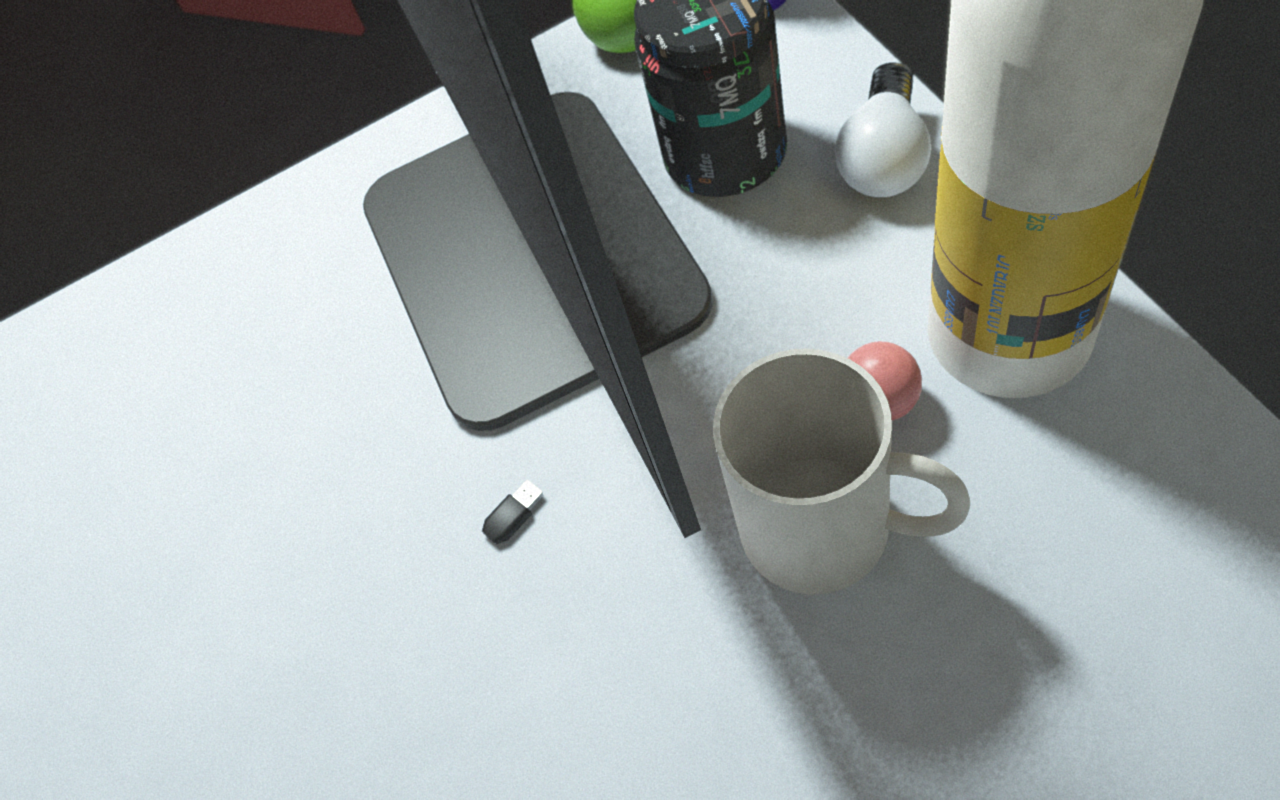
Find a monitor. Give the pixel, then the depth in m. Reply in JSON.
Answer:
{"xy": [490, 269], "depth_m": 0.683}

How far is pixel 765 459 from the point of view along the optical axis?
572 mm

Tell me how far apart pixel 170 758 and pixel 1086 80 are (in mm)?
534

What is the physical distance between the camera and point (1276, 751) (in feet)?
1.583

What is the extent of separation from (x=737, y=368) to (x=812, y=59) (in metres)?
0.241

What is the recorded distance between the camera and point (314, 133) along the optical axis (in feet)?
5.476

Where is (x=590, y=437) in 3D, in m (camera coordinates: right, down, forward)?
(-0.028, 0.021, 0.623)

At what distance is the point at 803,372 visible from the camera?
510mm

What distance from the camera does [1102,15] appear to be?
14.87 inches

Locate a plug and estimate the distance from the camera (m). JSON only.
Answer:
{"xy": [511, 513], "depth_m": 0.599}

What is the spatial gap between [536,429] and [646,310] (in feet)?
0.311

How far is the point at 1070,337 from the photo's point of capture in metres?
0.542

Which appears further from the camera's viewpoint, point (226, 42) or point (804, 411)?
point (226, 42)

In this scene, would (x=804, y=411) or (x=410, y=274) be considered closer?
(x=804, y=411)

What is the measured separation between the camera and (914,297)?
0.629 meters

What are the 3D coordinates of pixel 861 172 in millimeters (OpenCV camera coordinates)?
(127, -131, 635)

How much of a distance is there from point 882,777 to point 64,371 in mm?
564

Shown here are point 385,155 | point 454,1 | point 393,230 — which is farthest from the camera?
point 385,155

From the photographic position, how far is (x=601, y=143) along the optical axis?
28.27 inches
